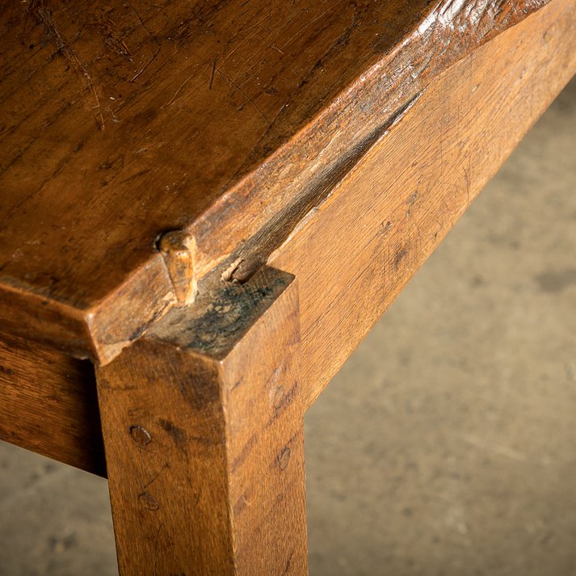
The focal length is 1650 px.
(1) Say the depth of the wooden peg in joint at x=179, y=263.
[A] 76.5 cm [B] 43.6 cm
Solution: A
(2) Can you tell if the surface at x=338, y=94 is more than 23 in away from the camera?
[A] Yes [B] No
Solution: A
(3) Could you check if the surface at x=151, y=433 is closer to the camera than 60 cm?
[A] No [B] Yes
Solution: A
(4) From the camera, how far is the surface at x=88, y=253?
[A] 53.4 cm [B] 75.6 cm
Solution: B
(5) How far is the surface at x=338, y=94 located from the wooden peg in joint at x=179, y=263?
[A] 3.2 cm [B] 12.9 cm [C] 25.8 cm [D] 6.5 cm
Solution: B
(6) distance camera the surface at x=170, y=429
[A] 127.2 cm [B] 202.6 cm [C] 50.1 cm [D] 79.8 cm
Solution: D
